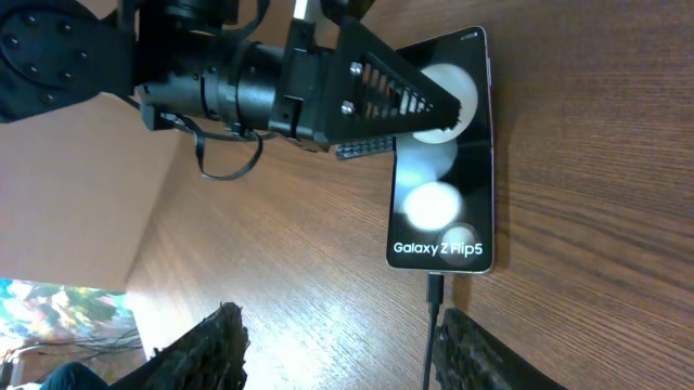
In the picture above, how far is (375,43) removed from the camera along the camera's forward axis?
0.619 ft

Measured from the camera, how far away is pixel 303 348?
0.316 meters

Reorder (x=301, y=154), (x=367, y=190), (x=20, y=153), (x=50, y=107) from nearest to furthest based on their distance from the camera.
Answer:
(x=50, y=107) < (x=367, y=190) < (x=301, y=154) < (x=20, y=153)

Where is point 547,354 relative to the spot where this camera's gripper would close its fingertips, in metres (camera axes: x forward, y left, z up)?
(0.088, -0.106, -0.049)

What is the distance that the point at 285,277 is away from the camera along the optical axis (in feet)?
1.197

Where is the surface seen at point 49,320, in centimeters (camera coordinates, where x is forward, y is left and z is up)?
(205.0, 173.3, -74.3)

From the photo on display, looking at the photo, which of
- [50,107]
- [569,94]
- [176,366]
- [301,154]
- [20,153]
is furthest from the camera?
[20,153]

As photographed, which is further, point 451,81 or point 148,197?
point 148,197

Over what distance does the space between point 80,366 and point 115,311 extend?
74.4 centimetres

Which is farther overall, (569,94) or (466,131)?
(466,131)

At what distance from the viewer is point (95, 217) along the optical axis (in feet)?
2.409

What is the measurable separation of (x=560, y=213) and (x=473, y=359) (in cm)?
15.9

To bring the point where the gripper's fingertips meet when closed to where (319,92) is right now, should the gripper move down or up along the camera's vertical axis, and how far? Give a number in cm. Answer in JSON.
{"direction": "up", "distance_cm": 9.1}

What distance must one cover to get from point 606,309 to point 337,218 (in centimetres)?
21.2

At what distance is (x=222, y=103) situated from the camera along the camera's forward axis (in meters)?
0.201

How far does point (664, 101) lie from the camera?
17.7cm

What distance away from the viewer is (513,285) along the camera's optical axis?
204 millimetres

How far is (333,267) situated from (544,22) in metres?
0.247

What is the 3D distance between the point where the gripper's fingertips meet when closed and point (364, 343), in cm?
19.2

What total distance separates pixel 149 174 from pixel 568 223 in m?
0.801

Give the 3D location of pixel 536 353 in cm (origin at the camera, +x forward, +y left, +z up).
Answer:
(18.6, -10.2, -8.5)

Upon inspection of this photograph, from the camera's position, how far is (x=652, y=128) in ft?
0.582

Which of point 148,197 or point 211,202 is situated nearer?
point 211,202

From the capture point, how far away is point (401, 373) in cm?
23.9

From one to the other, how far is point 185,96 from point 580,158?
8.98 inches

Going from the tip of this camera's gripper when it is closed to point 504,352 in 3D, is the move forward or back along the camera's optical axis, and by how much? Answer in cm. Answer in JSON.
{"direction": "back", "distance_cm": 2.8}

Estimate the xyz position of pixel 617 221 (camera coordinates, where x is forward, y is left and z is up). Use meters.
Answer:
(0.177, -0.139, -0.014)
